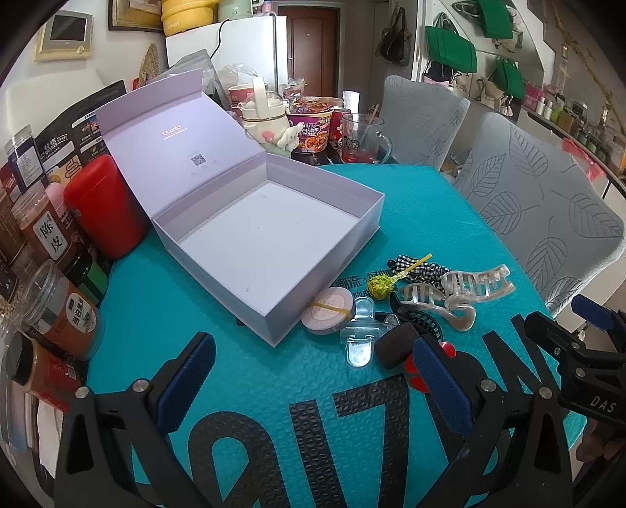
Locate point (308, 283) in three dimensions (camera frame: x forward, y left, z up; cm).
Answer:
(21.7, 0.3, -1.7)

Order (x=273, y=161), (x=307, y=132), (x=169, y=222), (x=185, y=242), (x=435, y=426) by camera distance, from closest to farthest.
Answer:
(x=435, y=426) → (x=169, y=222) → (x=185, y=242) → (x=273, y=161) → (x=307, y=132)

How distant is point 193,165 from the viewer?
1.007ft

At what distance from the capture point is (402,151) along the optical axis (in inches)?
28.97

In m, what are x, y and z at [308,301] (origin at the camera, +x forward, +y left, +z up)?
(0.236, 0.003, -0.037)

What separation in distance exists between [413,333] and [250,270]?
0.191 m

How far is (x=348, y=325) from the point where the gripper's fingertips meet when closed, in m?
0.091

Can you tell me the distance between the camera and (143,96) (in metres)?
0.260

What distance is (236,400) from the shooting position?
0.184m

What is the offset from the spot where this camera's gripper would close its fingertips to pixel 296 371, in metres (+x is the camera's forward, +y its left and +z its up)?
(0.074, 0.013, -0.063)

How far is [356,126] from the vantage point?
388mm

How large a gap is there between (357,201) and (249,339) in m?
0.229

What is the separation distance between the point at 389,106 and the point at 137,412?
1.057 m

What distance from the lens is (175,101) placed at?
1.057ft

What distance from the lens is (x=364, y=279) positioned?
10.79 inches

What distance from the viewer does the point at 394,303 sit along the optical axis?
23.5cm

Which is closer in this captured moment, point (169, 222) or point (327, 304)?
point (327, 304)

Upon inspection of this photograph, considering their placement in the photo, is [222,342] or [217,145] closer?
[222,342]

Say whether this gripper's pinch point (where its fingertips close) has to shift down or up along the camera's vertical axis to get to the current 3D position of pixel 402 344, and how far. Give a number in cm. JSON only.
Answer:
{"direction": "down", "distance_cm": 3.1}

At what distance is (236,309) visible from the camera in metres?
0.218

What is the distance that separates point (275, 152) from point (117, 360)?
0.408m

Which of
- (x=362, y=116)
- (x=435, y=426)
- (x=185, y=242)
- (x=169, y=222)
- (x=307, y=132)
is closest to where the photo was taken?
(x=435, y=426)

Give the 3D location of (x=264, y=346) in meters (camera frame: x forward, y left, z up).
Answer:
(0.221, 0.046, -0.080)

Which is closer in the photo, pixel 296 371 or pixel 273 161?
pixel 296 371

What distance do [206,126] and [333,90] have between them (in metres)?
3.823

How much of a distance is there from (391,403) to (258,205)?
1.054 ft

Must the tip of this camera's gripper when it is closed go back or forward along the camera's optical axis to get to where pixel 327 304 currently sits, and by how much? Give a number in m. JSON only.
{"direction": "forward", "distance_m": 0.094}
